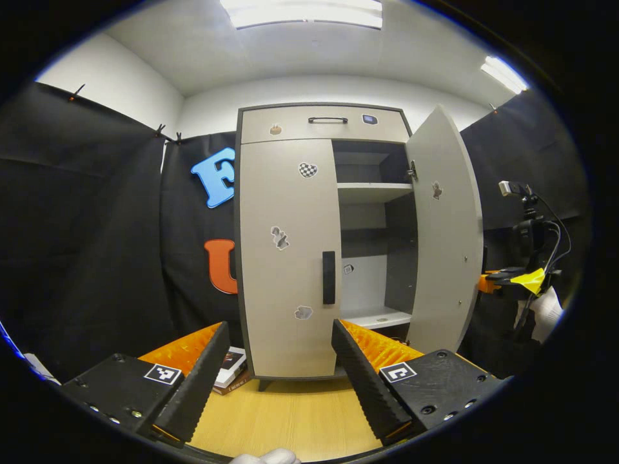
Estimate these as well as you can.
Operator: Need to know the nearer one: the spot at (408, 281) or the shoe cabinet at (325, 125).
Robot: the shoe cabinet at (325, 125)
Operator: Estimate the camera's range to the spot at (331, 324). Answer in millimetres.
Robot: 470 millimetres
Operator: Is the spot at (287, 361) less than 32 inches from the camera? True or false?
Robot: true
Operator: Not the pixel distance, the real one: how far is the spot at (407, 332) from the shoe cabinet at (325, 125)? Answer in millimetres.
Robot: 722 millimetres
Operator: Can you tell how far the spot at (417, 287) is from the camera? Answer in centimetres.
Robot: 50.7 centimetres
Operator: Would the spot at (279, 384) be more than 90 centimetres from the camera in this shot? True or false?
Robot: false
